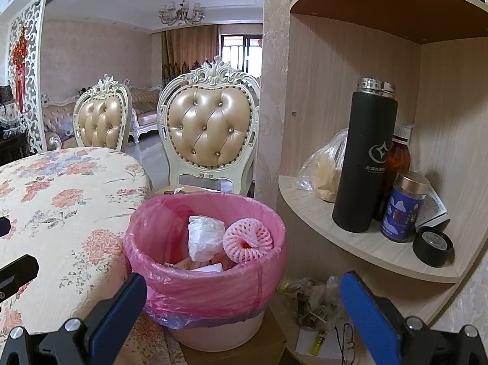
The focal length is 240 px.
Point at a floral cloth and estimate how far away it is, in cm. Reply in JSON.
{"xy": [53, 194], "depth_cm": 46.1}
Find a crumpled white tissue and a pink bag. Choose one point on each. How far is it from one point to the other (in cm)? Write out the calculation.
Crumpled white tissue: at (204, 236), depth ≈ 38.7 cm
Pink bag: at (206, 282), depth ≈ 25.4 cm
Gap across the image ≈ 4.4 cm
Depth gap = 38.7 − 25.4 = 13.3 cm
Straight-line distance = √(gap across the image² + depth gap²) = √(4.4² + 13.3²) = 14.0 cm
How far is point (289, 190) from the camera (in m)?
0.44
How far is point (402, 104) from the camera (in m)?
0.36
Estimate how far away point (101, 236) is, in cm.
33.2
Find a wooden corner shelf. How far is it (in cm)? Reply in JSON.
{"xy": [370, 248], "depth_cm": 28.9}
